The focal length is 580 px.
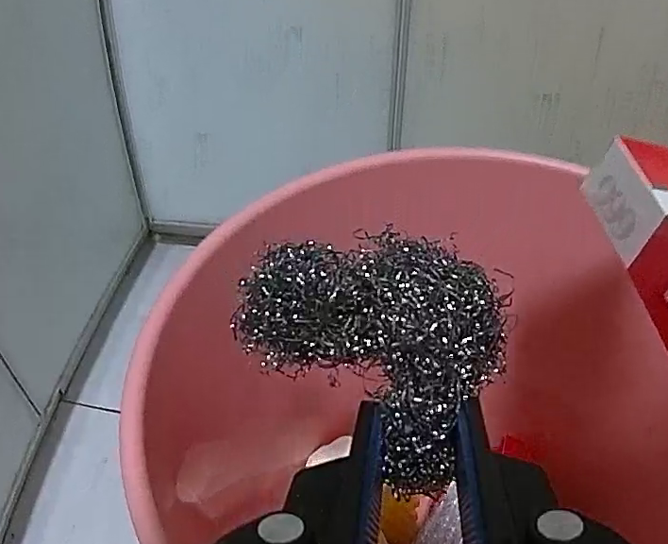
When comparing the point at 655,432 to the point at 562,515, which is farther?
the point at 655,432

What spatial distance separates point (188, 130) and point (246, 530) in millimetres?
743

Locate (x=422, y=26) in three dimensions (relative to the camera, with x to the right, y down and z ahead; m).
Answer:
(0.094, -0.278, 0.614)

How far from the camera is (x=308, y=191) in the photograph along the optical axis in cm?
21.6

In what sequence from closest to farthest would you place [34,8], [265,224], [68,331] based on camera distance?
[265,224] → [34,8] → [68,331]

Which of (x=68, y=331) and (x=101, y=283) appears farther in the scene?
(x=101, y=283)

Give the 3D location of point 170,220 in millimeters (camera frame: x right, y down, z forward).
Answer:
(-256, -79, 880)

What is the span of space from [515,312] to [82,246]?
1.994ft

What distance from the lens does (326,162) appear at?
2.505 ft

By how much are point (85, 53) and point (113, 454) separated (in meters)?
0.48

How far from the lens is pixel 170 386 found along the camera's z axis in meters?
0.16

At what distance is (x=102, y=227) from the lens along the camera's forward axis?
2.471ft

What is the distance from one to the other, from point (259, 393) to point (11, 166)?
0.46 metres

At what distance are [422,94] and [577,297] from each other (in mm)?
483

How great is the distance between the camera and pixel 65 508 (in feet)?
1.95

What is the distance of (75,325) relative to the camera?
0.70 metres

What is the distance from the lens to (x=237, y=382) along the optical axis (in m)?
0.21

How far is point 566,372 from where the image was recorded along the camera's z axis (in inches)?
10.64

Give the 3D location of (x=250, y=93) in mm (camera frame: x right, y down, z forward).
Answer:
(-110, -224, 712)

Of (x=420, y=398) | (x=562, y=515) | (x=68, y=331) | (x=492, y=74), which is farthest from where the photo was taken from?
(x=68, y=331)

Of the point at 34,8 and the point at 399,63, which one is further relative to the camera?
the point at 399,63

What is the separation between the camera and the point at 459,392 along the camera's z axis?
11.8 centimetres

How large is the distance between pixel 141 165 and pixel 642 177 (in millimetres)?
782
